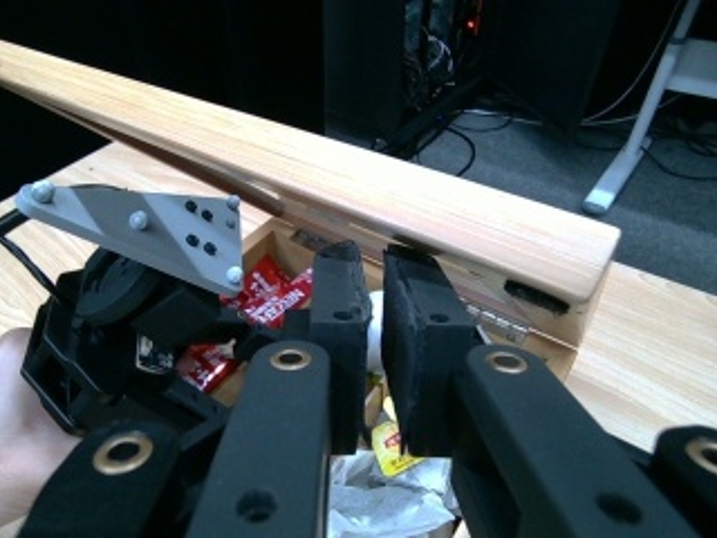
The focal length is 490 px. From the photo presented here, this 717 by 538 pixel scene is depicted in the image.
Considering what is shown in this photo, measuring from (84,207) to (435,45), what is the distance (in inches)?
68.88

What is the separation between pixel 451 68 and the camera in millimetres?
1794

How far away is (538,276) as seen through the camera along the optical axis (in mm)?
78

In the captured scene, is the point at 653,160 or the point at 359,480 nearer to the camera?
the point at 359,480

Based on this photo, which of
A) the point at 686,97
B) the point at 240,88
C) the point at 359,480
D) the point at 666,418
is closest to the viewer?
the point at 359,480

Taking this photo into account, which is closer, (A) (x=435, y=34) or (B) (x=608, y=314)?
(B) (x=608, y=314)

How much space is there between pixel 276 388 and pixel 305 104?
5.020 ft

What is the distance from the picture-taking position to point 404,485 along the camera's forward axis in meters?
0.240

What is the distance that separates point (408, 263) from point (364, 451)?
0.587 ft

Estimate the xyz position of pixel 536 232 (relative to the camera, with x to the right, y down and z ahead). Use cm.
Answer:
(2.9, -0.6, 8.1)

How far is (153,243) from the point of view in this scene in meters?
0.156

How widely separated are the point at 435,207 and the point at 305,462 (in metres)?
0.051

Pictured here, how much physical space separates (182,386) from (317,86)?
142.1 centimetres

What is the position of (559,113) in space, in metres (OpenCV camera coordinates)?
(0.629, -0.491, 1.566)

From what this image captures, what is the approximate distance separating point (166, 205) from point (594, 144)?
1842mm

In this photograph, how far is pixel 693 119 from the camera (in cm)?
179.7

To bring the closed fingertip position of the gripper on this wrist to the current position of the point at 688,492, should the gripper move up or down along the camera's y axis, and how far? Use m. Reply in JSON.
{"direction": "down", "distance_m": 0.018}

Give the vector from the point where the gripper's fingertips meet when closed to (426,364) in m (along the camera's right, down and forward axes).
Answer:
(0.008, 0.008, -0.036)

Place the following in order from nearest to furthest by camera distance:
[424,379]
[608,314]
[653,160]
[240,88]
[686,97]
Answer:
[424,379]
[608,314]
[240,88]
[653,160]
[686,97]

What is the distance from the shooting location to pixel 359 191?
9.1cm

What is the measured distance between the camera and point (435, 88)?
5.785ft

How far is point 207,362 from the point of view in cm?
26.8

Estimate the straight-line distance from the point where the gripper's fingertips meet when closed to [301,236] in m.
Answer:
0.250

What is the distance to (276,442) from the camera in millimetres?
55

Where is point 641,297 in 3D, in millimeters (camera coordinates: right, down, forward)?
(224, 22, 398)

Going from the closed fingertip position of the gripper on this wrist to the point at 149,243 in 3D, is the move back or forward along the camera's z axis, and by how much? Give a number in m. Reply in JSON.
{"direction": "forward", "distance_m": 0.042}

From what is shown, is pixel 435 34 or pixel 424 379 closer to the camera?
pixel 424 379
